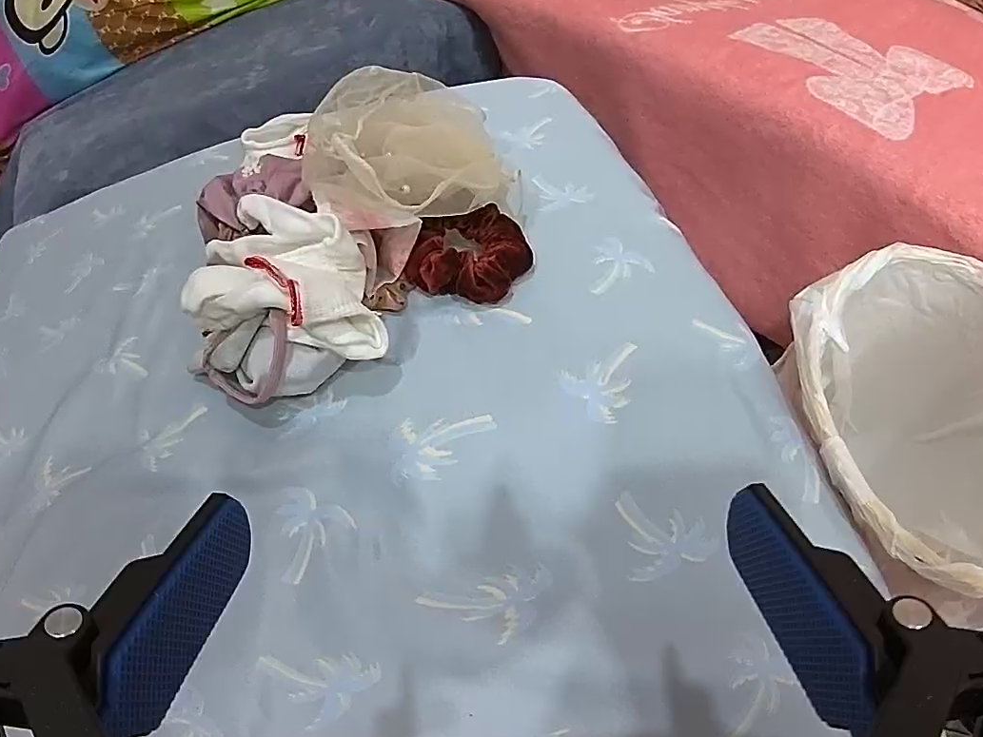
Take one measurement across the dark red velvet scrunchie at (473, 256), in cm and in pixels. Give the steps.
True size ≈ 7.4 cm
Edge pixels: (415, 242), (533, 264)
Apparent size = sqrt((533 - 415)^2 + (264 - 242)^2) = 120 px
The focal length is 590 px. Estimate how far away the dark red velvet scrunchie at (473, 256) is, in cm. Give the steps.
Depth = focal length * true size / apparent size = 590 * 7.4 / 120 = 36.4 cm
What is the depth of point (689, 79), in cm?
48.8
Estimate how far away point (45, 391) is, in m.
0.343
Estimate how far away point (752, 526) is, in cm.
10.1
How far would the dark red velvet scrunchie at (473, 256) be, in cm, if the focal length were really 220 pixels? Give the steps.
Depth = focal length * true size / apparent size = 220 * 7.4 / 120 = 13.6 cm
